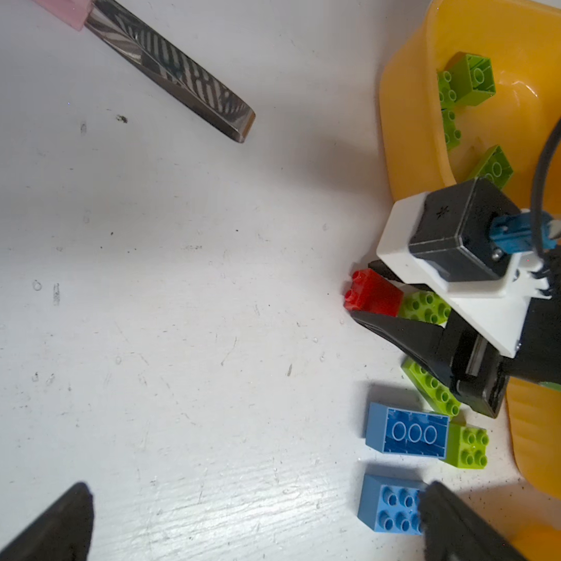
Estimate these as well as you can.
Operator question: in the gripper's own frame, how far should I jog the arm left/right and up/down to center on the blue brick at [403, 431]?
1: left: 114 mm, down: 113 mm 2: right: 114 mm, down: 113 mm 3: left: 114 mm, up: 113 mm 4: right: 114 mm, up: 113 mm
2
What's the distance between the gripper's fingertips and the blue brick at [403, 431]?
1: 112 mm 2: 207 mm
2
